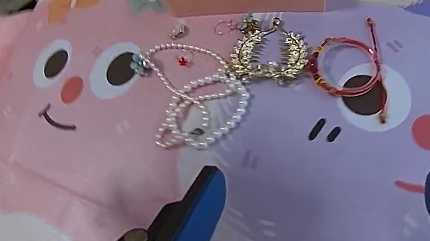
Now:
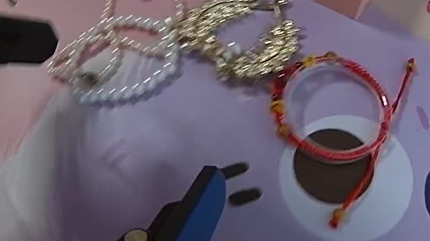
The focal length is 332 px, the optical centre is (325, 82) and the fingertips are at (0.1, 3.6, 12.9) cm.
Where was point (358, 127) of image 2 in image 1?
[364, 70]
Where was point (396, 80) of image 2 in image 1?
[368, 35]
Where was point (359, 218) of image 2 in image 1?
[392, 112]
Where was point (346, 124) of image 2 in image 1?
[357, 71]
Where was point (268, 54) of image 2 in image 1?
[293, 57]
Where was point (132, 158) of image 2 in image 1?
[263, 154]
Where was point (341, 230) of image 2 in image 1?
[388, 122]
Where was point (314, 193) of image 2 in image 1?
[364, 112]
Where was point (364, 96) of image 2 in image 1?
[357, 52]
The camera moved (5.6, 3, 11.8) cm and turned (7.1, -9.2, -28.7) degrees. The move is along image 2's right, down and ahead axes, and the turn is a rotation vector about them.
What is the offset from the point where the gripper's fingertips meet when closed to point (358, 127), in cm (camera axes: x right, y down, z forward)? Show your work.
Same point in image 1: (364, 70)
Lens distortion: small
With the camera's turn undone = (364, 70) rotated by (-7.1, 9.2, 28.7) degrees = (409, 144)
Shift in x = 409 − 358 = 51 px
Pixels from centre = 409 − 325 = 84 px
Depth = (focal length × move right − pixels from centre × move ahead) / shift = (332 × 5.6 − 84 × 11.8) / 51 = (1859.2 − 991.2) / 51 = 868 / 51 = 17.0 cm
Right of the camera = (x − centre x) × depth / focal length = (358 − 325) × 17.0 / 332 = 1.7 cm
Down from the camera = (y − centre y) × depth / focal length = (127 − 82) × 17.0 / 332 = 2.3 cm
From the fingertips = (right, down, depth) − fingertips = (1.7, 2.3, 17.0) − (0.1, 3.6, 12.9) = (1.6, -1.3, 4.1) cm
Would the fingertips close on that exact spot? no
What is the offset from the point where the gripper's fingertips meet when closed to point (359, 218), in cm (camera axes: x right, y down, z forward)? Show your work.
Same point in image 1: (392, 112)
Lens distortion: large, but it has little effect on this depth
With the camera's turn undone = (392, 112) rotated by (-7.1, 9.2, 28.7) degrees = (415, 199)
Shift in x = 415 − 359 = 56 px
Pixels from centre = 415 − 325 = 90 px
Depth = (focal length × move right − pixels from centre × move ahead) / shift = (332 × 5.6 − 90 × 11.8) / 56 = (1859.2 − 1062) / 56 = 797.2 / 56 = 14.2 cm
Right of the camera ≈ 1.5 cm
Down from the camera ≈ 6.3 cm
From the fingertips = (right, down, depth) − fingertips = (1.5, 6.3, 14.2) − (0.1, 3.6, 12.9) = (1.4, 2.7, 1.3) cm
Would the fingertips close on that exact spot? no
